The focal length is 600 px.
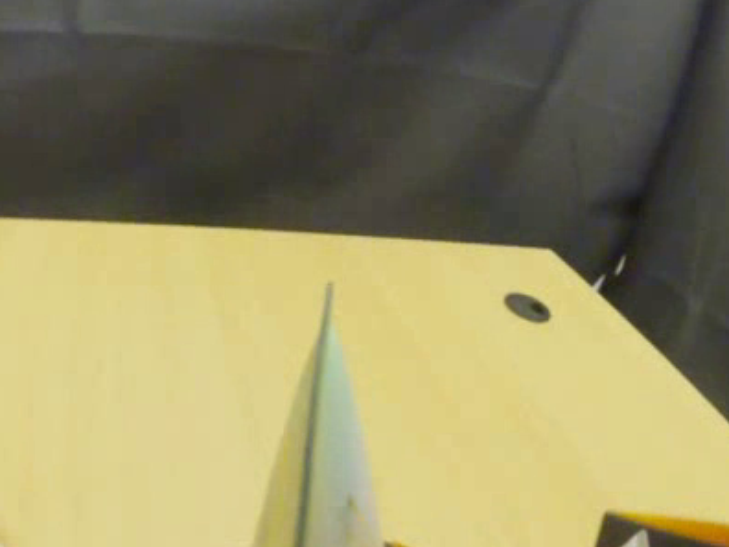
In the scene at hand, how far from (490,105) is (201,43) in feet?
1.53

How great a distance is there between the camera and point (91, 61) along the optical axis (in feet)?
2.32

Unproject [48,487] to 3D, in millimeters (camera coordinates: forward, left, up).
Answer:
(317, 201, -157)

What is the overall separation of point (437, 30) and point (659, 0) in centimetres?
48.4

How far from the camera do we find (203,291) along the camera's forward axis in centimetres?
56.5

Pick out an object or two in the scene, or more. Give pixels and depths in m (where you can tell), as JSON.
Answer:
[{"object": "wooden table", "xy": [56, 345], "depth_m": 0.436}, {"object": "pale green-white tube", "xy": [313, 453]}]

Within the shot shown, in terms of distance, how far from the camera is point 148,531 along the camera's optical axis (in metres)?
0.31

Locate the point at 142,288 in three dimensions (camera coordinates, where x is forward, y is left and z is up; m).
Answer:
(0.543, 0.215, -0.016)

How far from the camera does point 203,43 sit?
29.25 inches

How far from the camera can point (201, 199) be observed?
0.84 meters

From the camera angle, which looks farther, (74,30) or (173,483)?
(74,30)

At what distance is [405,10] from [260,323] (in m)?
0.59

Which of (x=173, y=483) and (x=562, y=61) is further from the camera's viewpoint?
(x=562, y=61)

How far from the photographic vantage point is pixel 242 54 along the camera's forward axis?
0.77 metres

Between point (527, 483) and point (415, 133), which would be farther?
point (415, 133)

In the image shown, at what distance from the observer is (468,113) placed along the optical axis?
2.976 ft

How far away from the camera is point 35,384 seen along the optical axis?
1.282 ft

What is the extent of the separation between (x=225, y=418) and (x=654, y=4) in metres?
1.07
